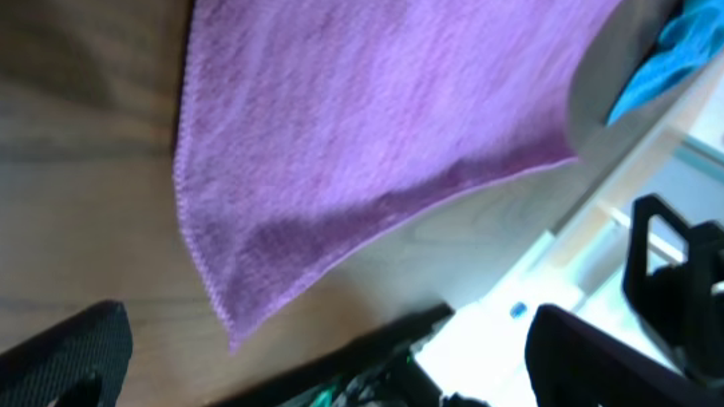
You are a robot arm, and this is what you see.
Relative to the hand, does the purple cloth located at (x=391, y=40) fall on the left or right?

Looks like right.

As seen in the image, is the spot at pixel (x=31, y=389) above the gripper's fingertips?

No.

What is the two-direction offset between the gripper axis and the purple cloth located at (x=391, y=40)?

It's 2.6 centimetres right and 4.4 centimetres up in the gripper's frame.

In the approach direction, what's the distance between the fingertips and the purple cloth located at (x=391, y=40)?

Around 10.0 centimetres forward.

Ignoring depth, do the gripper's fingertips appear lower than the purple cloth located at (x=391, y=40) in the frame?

Yes.

